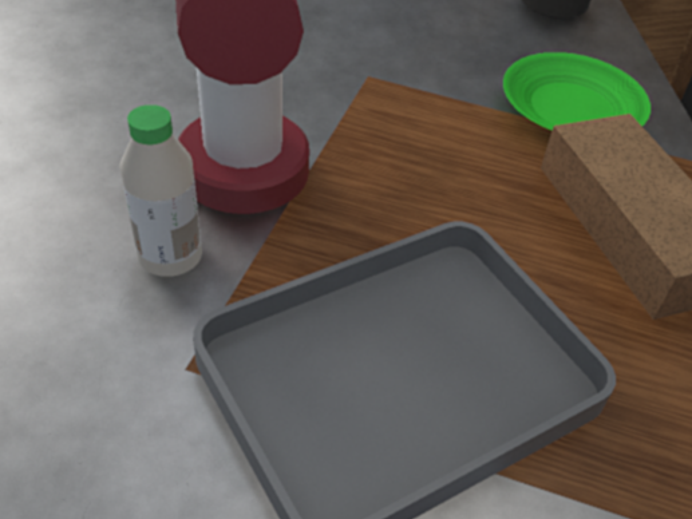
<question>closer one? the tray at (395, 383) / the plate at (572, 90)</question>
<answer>the tray</answer>
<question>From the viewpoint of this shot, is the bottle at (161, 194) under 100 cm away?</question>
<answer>yep</answer>
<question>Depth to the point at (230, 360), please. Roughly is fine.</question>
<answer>It's roughly 59 cm from the lens.</answer>
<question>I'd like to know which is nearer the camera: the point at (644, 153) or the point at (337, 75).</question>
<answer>The point at (644, 153) is closest.</answer>
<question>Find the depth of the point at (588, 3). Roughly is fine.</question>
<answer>98 cm from the camera.</answer>
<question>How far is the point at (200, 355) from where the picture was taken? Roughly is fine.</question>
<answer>Close to 56 cm.</answer>
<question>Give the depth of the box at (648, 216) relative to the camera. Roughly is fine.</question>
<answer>Roughly 65 cm from the viewpoint.</answer>
